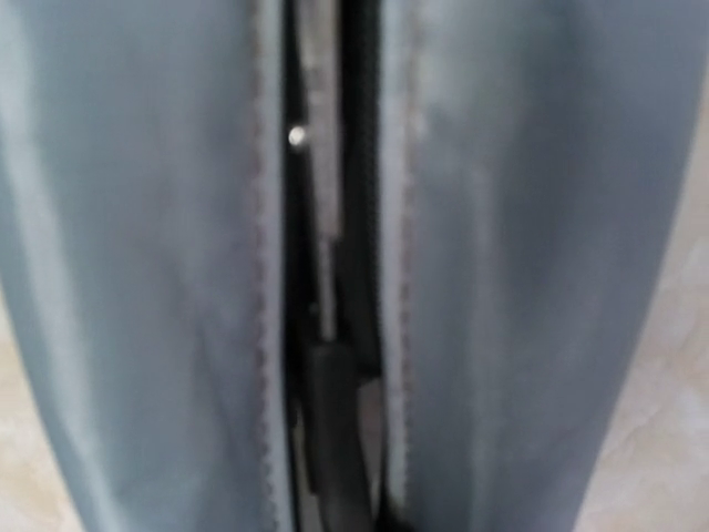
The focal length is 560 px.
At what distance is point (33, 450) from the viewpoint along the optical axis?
17.5 cm

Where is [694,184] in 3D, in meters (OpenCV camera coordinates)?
(0.093, -0.022, 0.138)

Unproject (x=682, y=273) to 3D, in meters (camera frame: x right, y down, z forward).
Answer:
(0.097, 0.002, 0.150)

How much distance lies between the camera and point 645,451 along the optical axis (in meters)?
0.180

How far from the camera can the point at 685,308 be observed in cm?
15.5

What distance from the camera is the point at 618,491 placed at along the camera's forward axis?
7.43 inches

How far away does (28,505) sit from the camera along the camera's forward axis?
188mm

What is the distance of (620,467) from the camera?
0.183 meters

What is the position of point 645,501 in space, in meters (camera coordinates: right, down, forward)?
(0.113, 0.090, 0.192)

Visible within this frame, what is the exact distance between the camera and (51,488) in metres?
0.183

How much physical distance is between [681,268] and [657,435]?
0.213 feet

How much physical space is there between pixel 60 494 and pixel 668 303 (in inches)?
8.46

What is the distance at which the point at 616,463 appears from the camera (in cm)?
18.2

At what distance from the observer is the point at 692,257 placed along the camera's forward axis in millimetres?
148
